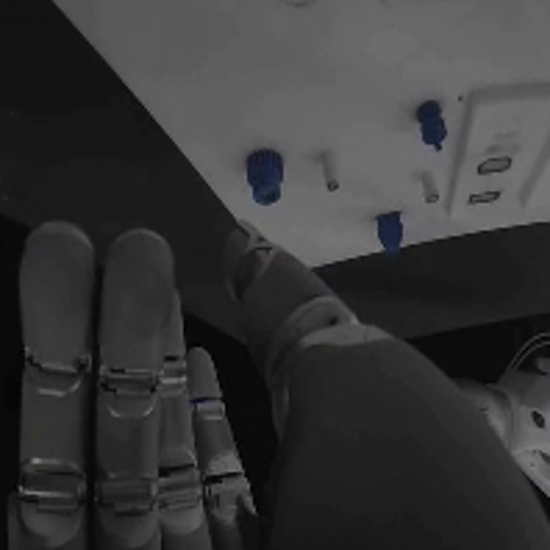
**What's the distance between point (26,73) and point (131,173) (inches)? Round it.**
3 in

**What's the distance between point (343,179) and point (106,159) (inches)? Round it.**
6 in

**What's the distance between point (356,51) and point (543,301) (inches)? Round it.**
23 in

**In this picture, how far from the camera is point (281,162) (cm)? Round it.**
22 cm

